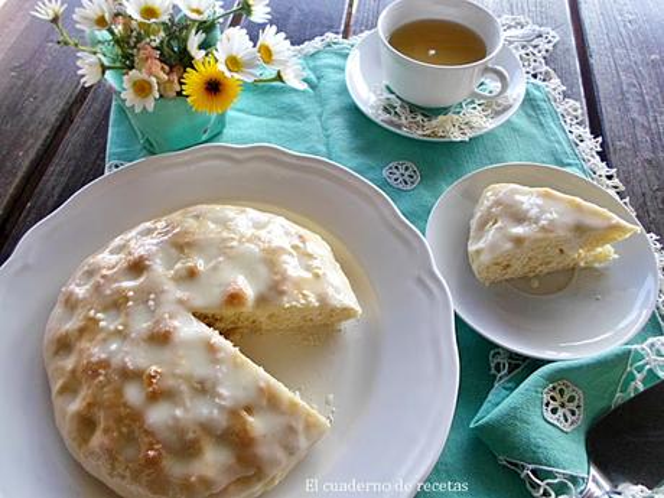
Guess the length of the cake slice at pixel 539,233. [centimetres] 12.2 centimeters
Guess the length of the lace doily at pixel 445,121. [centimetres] 11.3 centimeters
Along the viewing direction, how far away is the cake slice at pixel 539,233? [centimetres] 72.1 centimeters
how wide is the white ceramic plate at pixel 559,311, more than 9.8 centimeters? yep
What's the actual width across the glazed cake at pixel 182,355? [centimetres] 20.0 centimeters
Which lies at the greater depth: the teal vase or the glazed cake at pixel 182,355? the teal vase
